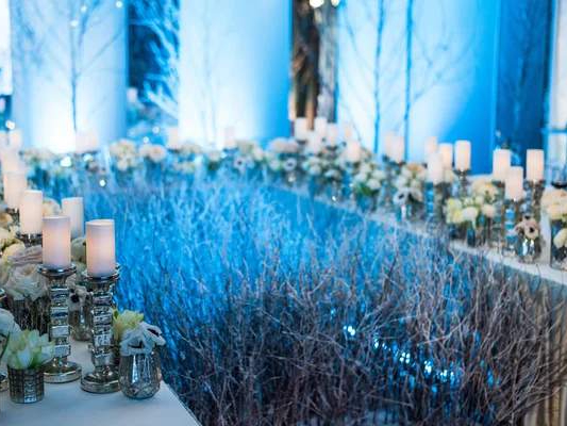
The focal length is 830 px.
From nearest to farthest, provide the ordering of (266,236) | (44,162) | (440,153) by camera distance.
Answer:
1. (266,236)
2. (440,153)
3. (44,162)

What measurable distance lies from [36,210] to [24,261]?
0.23m

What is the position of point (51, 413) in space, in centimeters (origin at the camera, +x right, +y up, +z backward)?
(-43, -38, -154)

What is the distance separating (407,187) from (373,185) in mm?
358

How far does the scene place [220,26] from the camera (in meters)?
7.30

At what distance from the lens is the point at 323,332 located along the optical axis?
7.94 feet

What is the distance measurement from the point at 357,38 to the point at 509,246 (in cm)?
466

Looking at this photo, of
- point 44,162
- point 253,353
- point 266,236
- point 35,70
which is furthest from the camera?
point 35,70

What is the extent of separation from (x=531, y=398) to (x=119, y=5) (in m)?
5.63

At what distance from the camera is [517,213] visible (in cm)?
316

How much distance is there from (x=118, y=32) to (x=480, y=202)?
480 cm

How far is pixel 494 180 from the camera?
3.38m

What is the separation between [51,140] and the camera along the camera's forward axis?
698 centimetres

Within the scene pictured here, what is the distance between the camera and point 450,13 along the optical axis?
6.75 m

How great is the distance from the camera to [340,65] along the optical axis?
7.69m

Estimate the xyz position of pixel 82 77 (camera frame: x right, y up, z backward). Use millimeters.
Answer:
(-1732, 1168, -7116)

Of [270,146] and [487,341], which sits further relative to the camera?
[270,146]

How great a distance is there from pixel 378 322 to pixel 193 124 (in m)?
5.07

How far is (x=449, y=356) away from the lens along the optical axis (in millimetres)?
2421

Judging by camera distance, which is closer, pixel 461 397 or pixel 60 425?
pixel 60 425

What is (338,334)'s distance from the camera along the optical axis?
8.18 ft

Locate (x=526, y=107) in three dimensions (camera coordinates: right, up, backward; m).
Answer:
(2.29, 1.00, -7.85)

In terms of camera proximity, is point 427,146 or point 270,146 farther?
point 270,146
